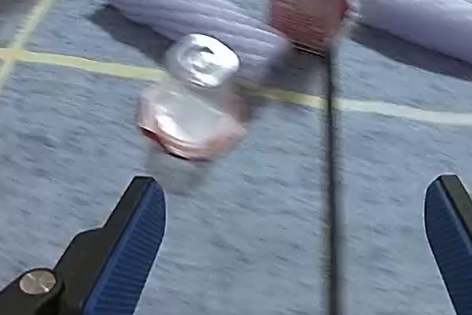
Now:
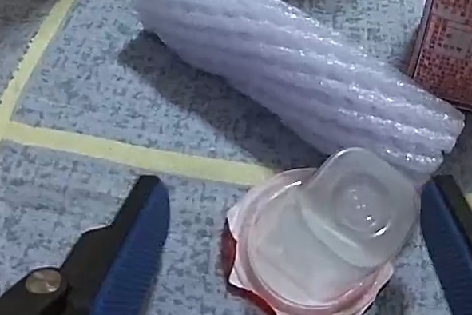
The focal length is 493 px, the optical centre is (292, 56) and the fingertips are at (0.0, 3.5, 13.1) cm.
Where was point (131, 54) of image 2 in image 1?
[96, 16]
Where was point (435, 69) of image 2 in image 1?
[281, 18]
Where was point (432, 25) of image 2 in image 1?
out of view
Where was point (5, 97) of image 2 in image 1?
[18, 38]
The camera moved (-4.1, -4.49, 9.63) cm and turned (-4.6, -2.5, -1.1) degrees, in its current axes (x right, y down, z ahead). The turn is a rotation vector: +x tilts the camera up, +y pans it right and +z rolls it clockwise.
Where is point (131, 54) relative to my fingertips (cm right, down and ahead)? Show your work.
Same point in image 1: (96, 16)
Lens distortion: noticeable, but triangulation still works here
Corrected for the turn = (96, 16) rotated by (4.6, 2.5, 1.1) degrees = (120, -27)
Parallax in y = -27 - 54 = -81 px
Pixels from centre = -27 - 56 = -83 px
Depth = (focal length * move down - pixels from centre * move ahead) / parallax = (493 * (-4.49) - (-83) * 9.63) / (-81) = (-2213.57 - (-799.29)) / (-81) = -1414.28 / (-81) = 17.5 cm
Right of the camera: about -5.9 cm
Down from the camera: about -0.1 cm
From the fingertips = (right, down, depth) - fingertips = (-5.9, -0.1, 17.5) - (0.0, 3.5, 13.1) = (-5.9, -3.6, 4.4) cm
Between the fingers? no
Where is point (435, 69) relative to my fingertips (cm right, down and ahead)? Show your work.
Same point in image 1: (281, 18)
Lens distortion: small
Corrected for the turn = (281, 18) rotated by (4.6, 2.5, 1.1) degrees = (304, -22)
Parallax in x = 304 - 435 = -131 px
Pixels from centre = 304 - 292 = 12 px
Depth = (focal length * move right - pixels from centre * move ahead) / parallax = (493 * (-4.1) - 12 * 9.63) / (-131) = (-2021.3 - 115.56) / (-131) = -2136.86 / (-131) = 16.3 cm
Right of the camera: about 4.9 cm
Down from the camera: about 0.4 cm
From the fingertips = (right, down, depth) - fingertips = (4.9, 0.4, 16.3) - (0.0, 3.5, 13.1) = (4.9, -3.1, 3.2) cm
Between the fingers? no
